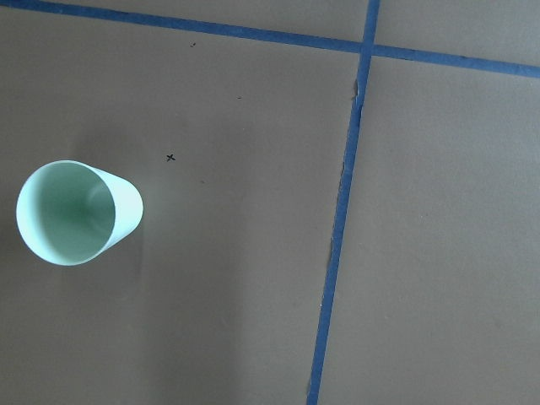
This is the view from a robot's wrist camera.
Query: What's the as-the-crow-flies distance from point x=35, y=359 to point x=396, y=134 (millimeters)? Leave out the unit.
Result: 403
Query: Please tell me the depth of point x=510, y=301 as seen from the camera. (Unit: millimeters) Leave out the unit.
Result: 360
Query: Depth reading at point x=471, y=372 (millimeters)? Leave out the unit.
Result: 363
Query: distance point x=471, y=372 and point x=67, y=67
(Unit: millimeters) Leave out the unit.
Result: 473
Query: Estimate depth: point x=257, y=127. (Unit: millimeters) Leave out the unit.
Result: 361
